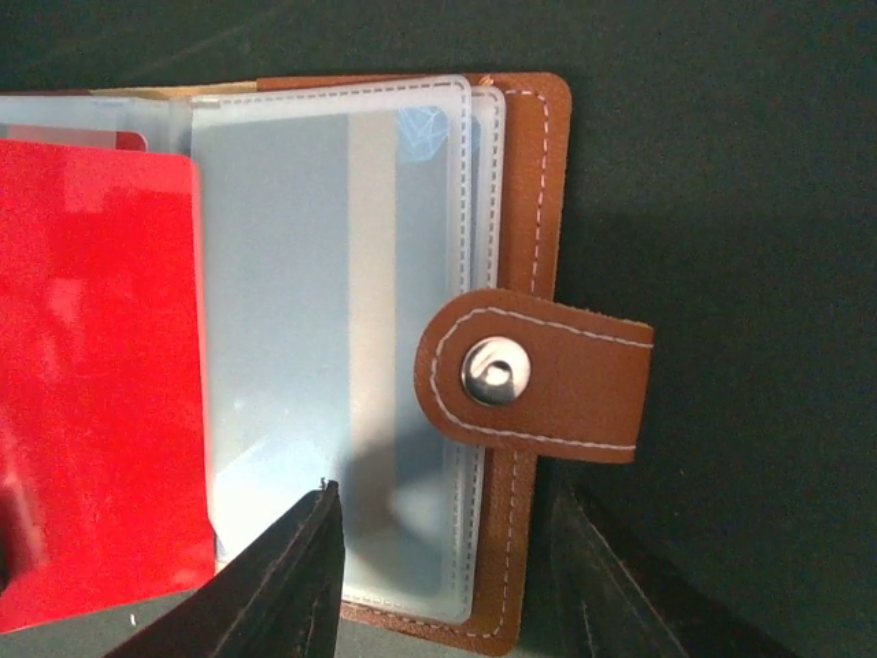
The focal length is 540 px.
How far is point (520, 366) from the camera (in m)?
0.08
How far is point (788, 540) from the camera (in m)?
0.09
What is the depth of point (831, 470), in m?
0.08
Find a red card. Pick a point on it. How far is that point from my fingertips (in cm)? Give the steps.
Where the fingertips would meet: at (448, 517), depth ≈ 9.6 cm
Red card: at (96, 398), depth ≈ 9.5 cm
Forward = object depth − fingertip depth = 9.5 − 9.6 = -0.1 cm
Right of the fingertips ≈ -6.3 cm
Down from the fingertips ≈ -2.1 cm
Straight-line distance = √(forward² + right² + down²) = √((-0.1)² + (-6.3)² + (-2.1)²) = 6.6 cm
